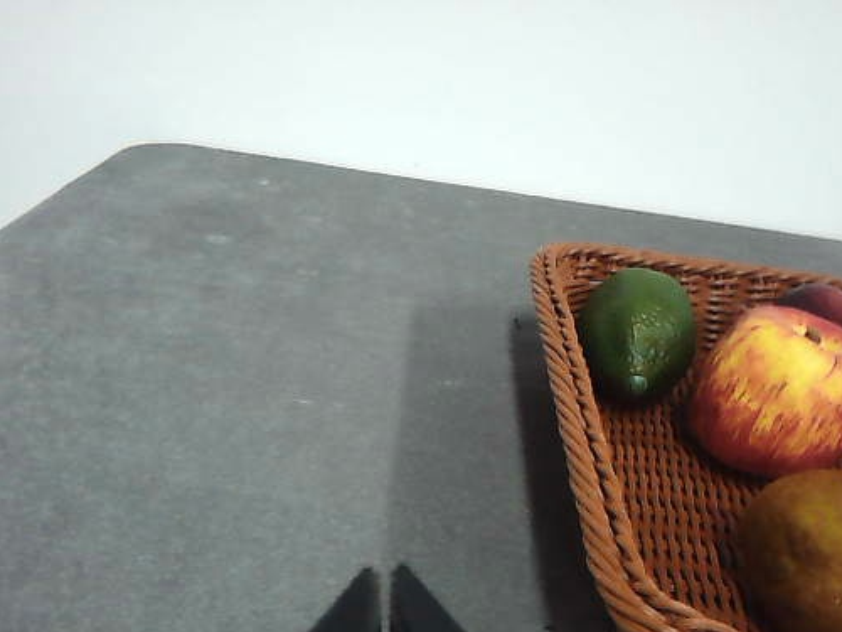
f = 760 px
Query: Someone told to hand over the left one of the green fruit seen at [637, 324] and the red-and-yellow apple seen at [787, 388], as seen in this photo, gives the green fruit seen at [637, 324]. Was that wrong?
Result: No.
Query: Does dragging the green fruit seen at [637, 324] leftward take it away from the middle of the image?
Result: No.
